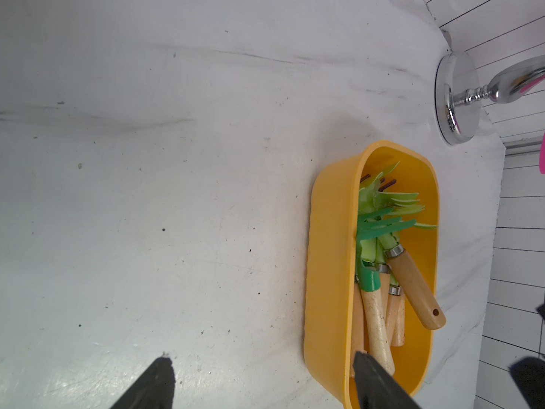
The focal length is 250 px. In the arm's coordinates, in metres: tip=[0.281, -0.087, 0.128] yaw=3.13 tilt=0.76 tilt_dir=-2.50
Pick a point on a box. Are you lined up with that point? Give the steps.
Box: at (324, 270)
Where the gripper would land, going straight down: (162, 289)
Offset right in the picture ~ 0.140 m
Offset up in the picture ~ 0.003 m
Picture right, in the arm's axes = (cos(yaw), sin(yaw)) = (cos(3.13), sin(3.13)) = (-1.000, 0.012)
Picture up, in the arm's axes = (-sin(yaw), cos(yaw)) = (-0.012, -1.000)
Move = offset right * picture right + offset up * picture up = 0.140 * (-1.000, 0.012) + 0.003 * (-0.012, -1.000) = (-0.140, -0.001) m
Goal = tip + move = (0.281, -0.087) + (-0.140, -0.001) = (0.141, -0.088) m
Length of the move = sqrt((-0.140)**2 + (-0.001)**2) = 0.140 m
Lined up (within 0.02 m)? 0.140 >= 0.02, so no
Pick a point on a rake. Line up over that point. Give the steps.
Rake: at (376, 328)
Where the gripper would land, going straight down: (162, 289)
Offset right in the picture ~ 0.194 m
Offset up in the picture ~ -0.058 m
Picture right, in the arm's axes = (cos(yaw), sin(yaw)) = (cos(3.13), sin(3.13)) = (-1.000, 0.012)
Picture up, in the arm's axes = (-sin(yaw), cos(yaw)) = (-0.012, -1.000)
Move = offset right * picture right + offset up * picture up = 0.194 * (-1.000, 0.012) + (-0.058) * (-0.012, -1.000) = (-0.193, 0.060) m
Goal = tip + move = (0.281, -0.087) + (-0.193, 0.060) = (0.088, -0.027) m
Length of the move = sqrt((-0.193)**2 + 0.060**2) = 0.202 m
Lined up already (within 0.02 m)? 0.202 >= 0.02, so no
